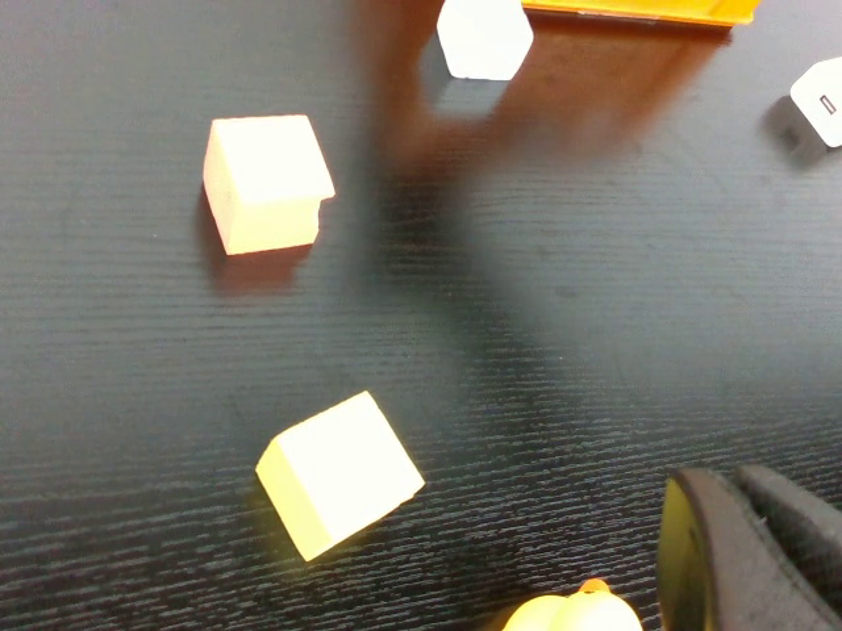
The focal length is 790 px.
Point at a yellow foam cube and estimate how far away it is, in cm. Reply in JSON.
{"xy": [337, 472], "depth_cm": 24.7}
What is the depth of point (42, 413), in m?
0.263
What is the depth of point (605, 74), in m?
0.456
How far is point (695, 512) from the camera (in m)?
0.096
